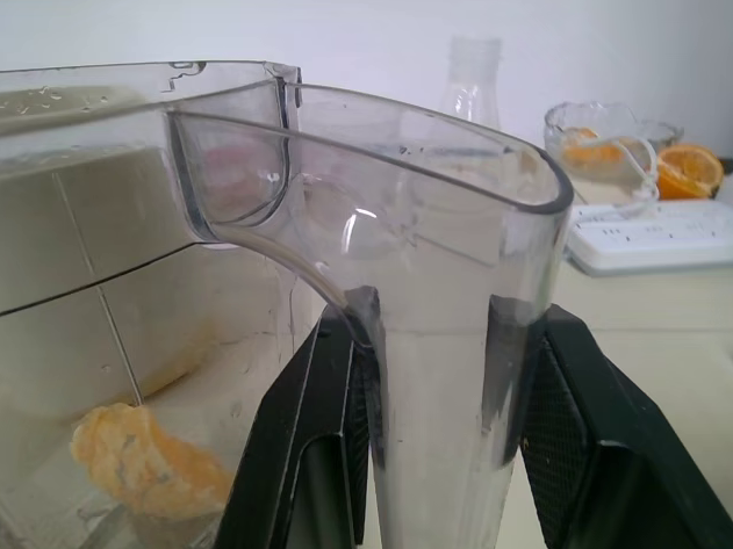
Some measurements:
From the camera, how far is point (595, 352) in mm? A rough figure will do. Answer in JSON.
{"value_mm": 71}
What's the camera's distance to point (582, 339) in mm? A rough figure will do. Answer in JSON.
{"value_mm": 73}
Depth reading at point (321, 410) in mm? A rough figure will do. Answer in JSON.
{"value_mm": 63}
